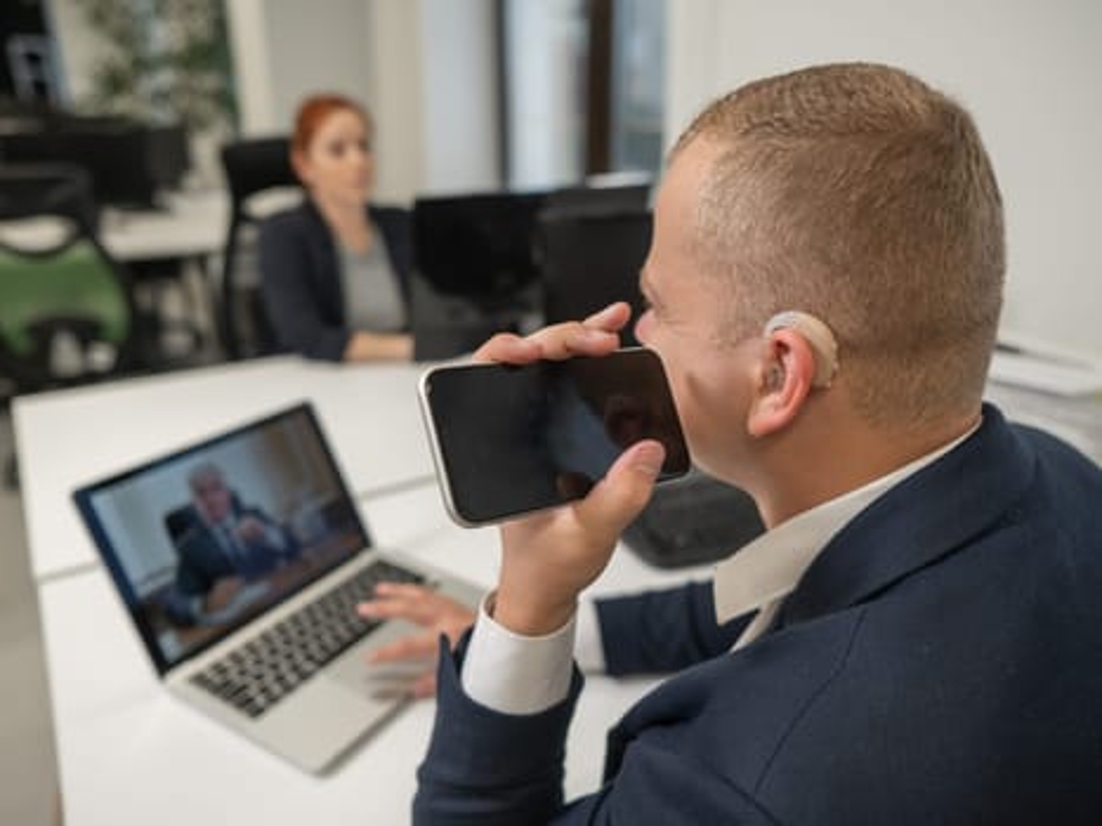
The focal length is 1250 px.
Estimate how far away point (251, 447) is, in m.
1.094
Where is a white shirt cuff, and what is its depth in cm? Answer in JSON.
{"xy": [517, 666], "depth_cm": 77.1}
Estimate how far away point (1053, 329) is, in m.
1.419
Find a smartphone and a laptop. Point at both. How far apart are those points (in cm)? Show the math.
Smartphone: at (543, 430), depth ≈ 76.6 cm
Laptop: at (258, 584), depth ≈ 106.4 cm
Difference across the image ≈ 27.9 cm
Depth difference = 106.4 - 76.6 = 29.8 cm
Straight-line distance = √(difference across the image² + depth difference²) = √(27.9² + 29.8²) = 40.8 cm
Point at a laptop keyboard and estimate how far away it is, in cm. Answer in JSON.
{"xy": [298, 645], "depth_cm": 103.0}
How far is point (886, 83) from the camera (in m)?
0.700
